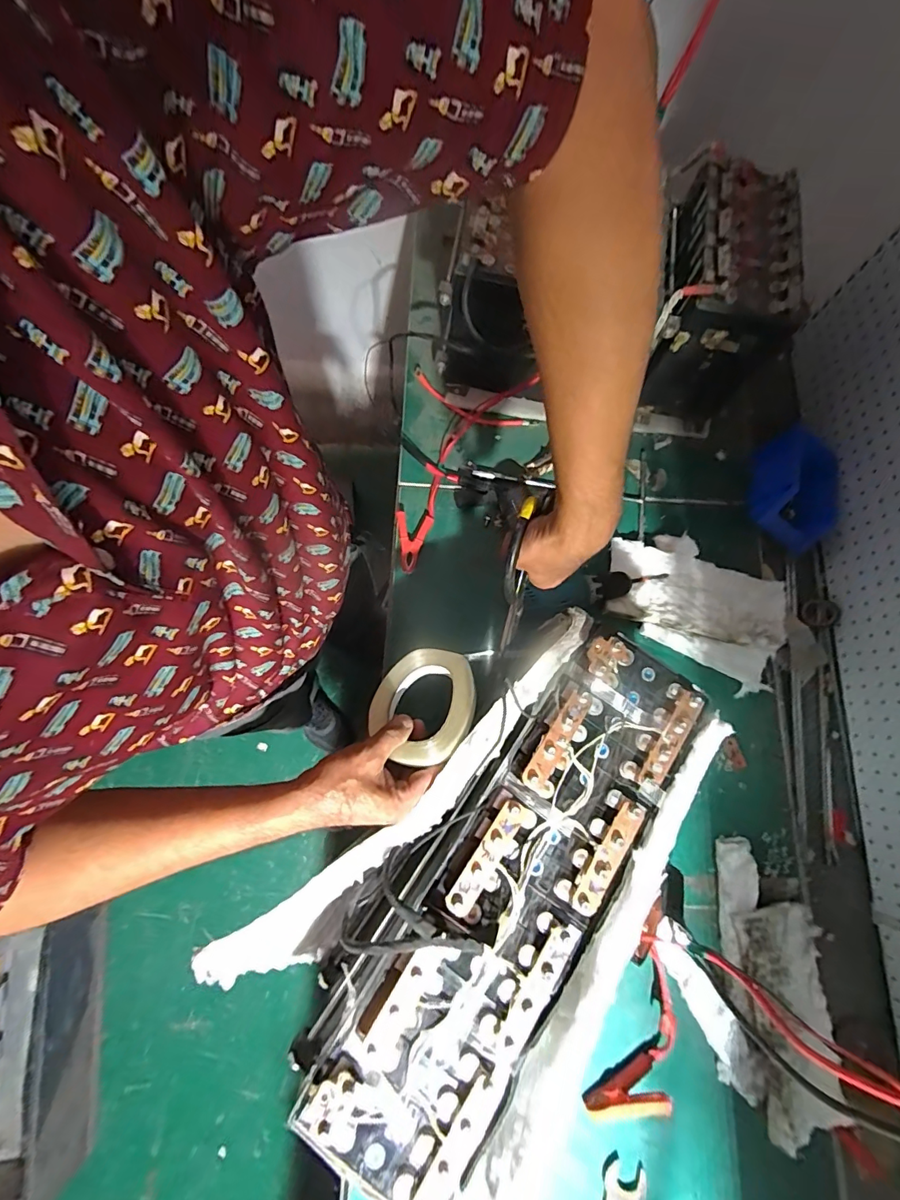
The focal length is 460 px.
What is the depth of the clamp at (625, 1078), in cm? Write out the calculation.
Opposite edges: (582, 1099), (671, 1099)
Physical size ≈ 10.6 cm
Size in the image = 671 - 582 = 89 px
Distance = focal length · physical size / size in the image = 460 · 10.6 / 89 = 54.8 cm
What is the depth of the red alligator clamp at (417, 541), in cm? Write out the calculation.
Opposite edges: (405, 513), (401, 569)
Physical size ≈ 8.6 cm
Size in the image = √((405 - 401)² + (569 - 513)²) = 56 px
Distance = focal length · physical size / size in the image = 460 · 8.6 / 56 = 70.6 cm
